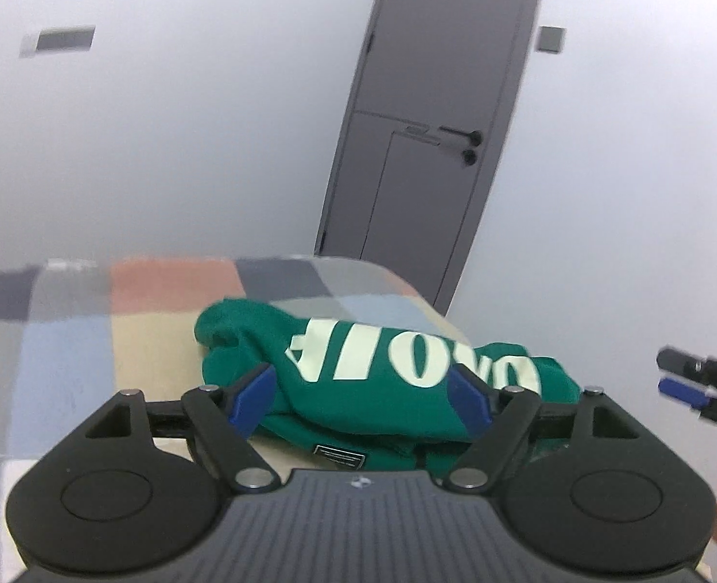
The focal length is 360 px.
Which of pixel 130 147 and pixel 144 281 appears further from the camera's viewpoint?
pixel 130 147

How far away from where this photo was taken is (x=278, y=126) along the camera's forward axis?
1547mm

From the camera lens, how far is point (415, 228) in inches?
53.93

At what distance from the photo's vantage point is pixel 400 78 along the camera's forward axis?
1.355m

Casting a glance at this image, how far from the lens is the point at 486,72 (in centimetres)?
102.0

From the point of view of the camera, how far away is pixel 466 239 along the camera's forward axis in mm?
1181

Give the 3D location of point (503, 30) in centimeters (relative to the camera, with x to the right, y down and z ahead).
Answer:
(48.7, -89.3, 93.1)

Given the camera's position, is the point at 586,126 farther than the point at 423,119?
No

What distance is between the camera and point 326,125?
1.673 m

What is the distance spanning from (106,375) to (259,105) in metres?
1.434

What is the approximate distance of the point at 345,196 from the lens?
1733mm

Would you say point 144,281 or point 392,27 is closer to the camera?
point 144,281

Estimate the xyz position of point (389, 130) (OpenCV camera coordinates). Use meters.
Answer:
(0.128, -0.691, 1.447)

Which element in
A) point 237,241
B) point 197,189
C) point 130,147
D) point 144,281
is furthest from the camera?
point 237,241

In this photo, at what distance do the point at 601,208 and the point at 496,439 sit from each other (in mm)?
976

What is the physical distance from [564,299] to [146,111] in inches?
65.47

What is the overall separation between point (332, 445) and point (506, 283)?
0.885 metres

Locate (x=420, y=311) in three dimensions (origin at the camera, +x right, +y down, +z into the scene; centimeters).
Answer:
(11.6, 3.7, 67.7)

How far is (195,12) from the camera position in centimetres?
105.4

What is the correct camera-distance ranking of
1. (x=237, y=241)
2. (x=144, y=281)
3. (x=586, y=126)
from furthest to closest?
1. (x=237, y=241)
2. (x=586, y=126)
3. (x=144, y=281)

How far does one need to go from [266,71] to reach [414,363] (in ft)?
4.995

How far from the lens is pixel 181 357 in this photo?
429mm

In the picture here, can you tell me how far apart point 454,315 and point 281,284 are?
78.8cm
